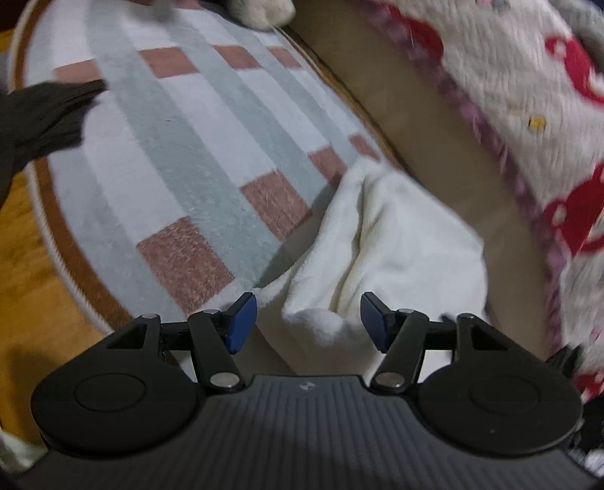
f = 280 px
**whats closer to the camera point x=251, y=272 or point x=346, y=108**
point x=251, y=272

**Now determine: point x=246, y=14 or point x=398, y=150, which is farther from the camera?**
point x=398, y=150

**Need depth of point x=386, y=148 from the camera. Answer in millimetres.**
567

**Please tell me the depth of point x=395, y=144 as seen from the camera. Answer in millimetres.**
592

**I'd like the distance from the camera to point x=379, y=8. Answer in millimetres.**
448

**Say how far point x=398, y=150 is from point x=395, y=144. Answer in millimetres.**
16

